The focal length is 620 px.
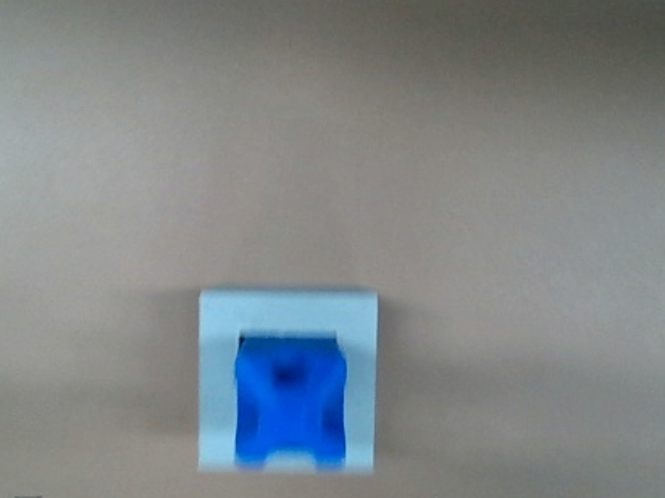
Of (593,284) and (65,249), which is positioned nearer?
(65,249)

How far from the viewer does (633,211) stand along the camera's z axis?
41.4cm

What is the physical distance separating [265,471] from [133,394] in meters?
0.100

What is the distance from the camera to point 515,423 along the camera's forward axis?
407 mm

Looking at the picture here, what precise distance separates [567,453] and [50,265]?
1.167 ft

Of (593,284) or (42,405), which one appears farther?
(593,284)

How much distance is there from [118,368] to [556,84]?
332 millimetres

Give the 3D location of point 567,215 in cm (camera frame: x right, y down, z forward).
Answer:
(14.8, -2.1, 41.1)

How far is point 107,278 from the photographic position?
38.8 centimetres

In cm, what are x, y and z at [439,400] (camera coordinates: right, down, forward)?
(6.9, 9.8, 40.3)

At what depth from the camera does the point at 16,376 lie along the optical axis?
382 millimetres

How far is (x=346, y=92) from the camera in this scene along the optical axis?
1.316ft

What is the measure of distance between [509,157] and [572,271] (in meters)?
0.084

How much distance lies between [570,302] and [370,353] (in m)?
0.159

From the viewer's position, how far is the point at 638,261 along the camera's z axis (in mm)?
414

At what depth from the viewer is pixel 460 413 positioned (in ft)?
1.327

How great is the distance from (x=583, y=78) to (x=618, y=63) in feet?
0.079

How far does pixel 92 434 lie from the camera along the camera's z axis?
1.266 ft

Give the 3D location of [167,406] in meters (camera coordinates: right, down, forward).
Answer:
(-0.107, 0.103, 0.390)

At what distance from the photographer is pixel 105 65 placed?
0.389 m
